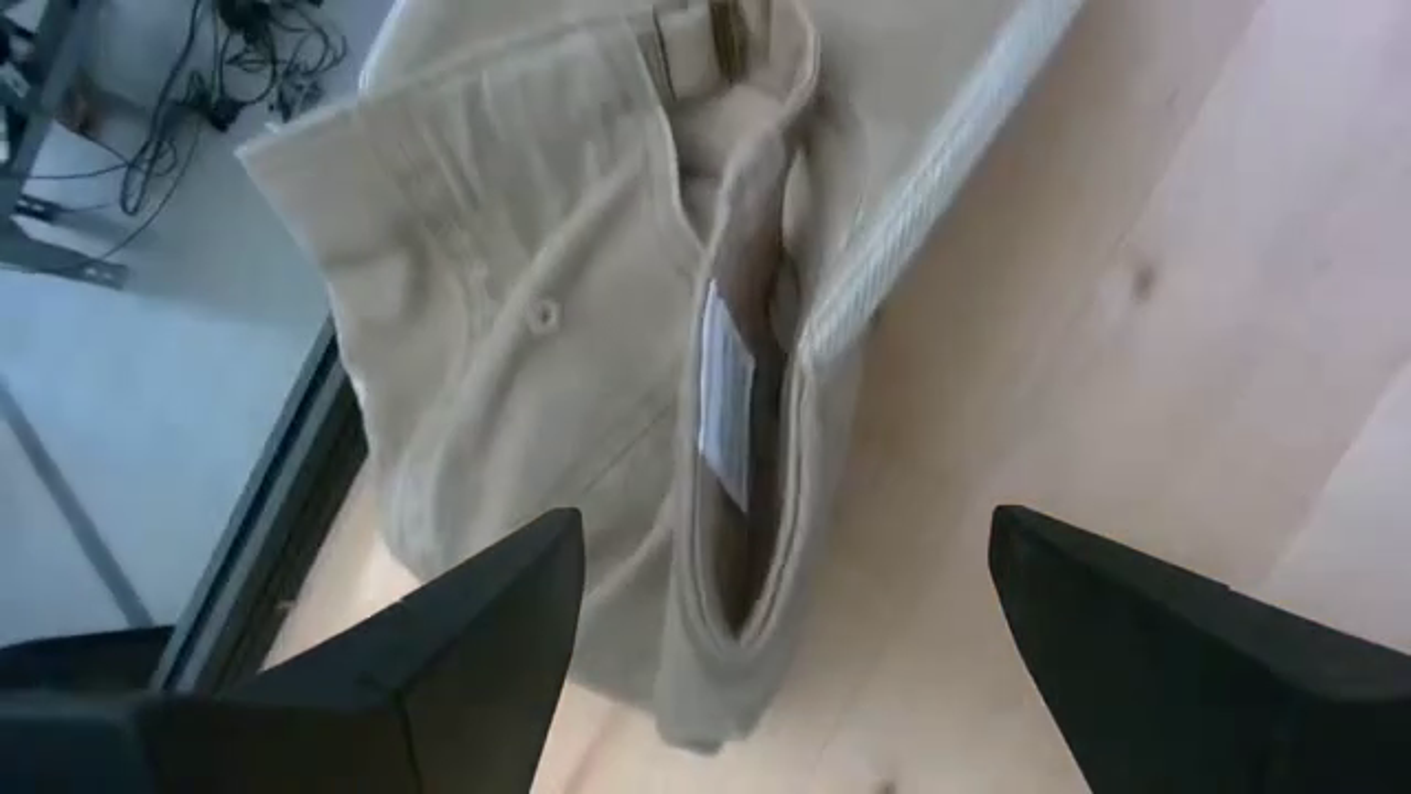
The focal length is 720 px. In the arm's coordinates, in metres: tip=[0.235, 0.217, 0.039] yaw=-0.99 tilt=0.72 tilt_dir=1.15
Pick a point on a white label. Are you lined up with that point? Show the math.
White label: pixel (726, 409)
Going straight down, the gripper lands at: (858, 543)
Offset right in the image ≈ -0.006 m
Offset up in the image ≈ 0.018 m
Image right, in the arm's axes = (cos(yaw), sin(yaw)) = (cos(-0.99), sin(-0.99)) = (0.549, -0.836)
Image up, in the arm's axes = (-sin(yaw), cos(yaw)) = (0.836, 0.549)
Move = offset right · image right + offset up · image up = -0.006 · (0.549, -0.836) + 0.018 · (0.836, 0.549) = (0.012, 0.015) m
New position = tip + move = (0.235, 0.217) + (0.012, 0.015) = (0.247, 0.232) m
Distance to move = √(0.012² + 0.015²) = 0.019 m
Lined up (within 0.02 m)? 0.019 < 0.02, so yes
